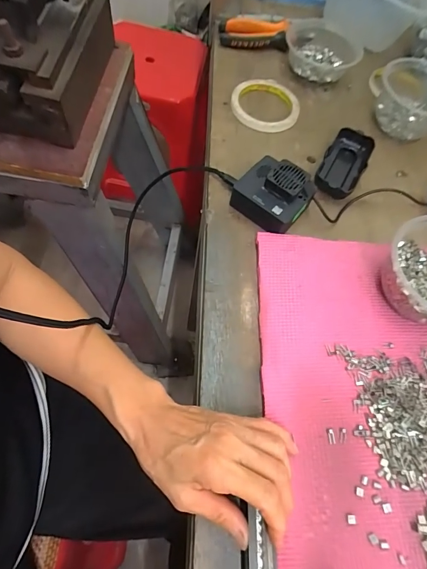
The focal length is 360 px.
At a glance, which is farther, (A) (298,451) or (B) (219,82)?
(B) (219,82)

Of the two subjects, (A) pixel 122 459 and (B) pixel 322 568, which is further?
(A) pixel 122 459

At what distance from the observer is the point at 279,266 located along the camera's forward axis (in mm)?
394

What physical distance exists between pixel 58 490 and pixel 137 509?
0.10m

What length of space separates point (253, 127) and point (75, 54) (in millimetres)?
238

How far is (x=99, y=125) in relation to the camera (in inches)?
20.21

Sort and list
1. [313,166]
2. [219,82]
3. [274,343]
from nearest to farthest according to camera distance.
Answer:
1. [274,343]
2. [313,166]
3. [219,82]

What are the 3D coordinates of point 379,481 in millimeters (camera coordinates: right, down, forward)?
(144, 172, 310)

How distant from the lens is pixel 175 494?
0.889ft

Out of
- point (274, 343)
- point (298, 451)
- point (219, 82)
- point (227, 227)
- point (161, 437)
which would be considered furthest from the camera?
point (219, 82)

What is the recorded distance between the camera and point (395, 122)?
514 millimetres

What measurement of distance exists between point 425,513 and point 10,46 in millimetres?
624

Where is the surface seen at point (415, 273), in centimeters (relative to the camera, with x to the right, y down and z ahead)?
(22.0, -1.2, 38.9)

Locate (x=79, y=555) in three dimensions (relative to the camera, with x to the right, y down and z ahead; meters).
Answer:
(-0.240, 0.487, 0.638)

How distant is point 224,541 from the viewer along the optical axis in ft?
0.95

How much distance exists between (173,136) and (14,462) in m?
0.86

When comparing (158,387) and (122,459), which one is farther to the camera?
(122,459)

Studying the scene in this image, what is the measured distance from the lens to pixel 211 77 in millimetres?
555

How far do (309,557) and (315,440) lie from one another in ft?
0.28

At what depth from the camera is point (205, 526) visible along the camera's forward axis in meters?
0.29

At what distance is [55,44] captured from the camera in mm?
429

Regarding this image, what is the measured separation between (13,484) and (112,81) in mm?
548

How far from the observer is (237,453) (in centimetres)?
26.7
